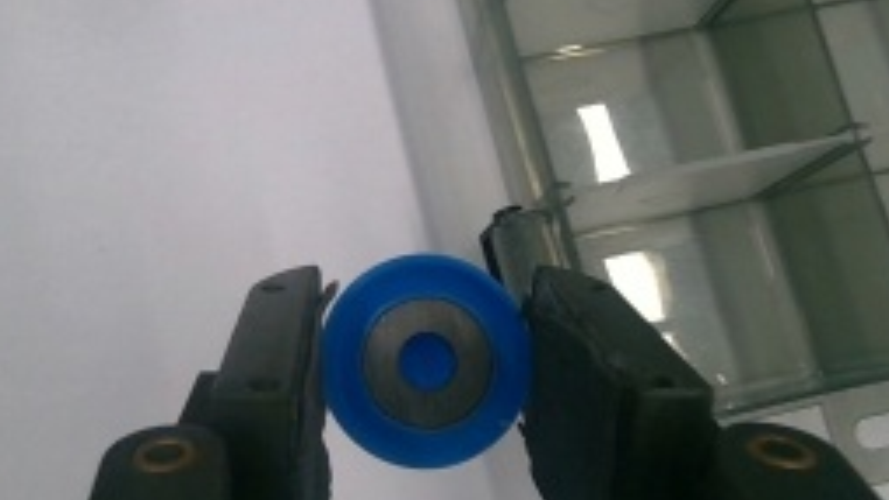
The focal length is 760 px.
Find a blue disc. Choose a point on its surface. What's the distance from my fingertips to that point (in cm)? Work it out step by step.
Where the fingertips would meet: at (419, 323), depth ≈ 11.2 cm
Blue disc: at (425, 277), depth ≈ 8.8 cm
Ahead = object depth − fingertip depth = 8.8 − 11.2 = -2.4 cm
Right of the fingertips ≈ -0.1 cm
Down from the fingertips ≈ -0.7 cm
Total distance = √(ahead² + right² + down²) = √((-2.4)² + (-0.1)² + (-0.7)²) = 2.5 cm
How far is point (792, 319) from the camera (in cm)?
18.8
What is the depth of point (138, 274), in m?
0.19
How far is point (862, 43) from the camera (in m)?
0.20
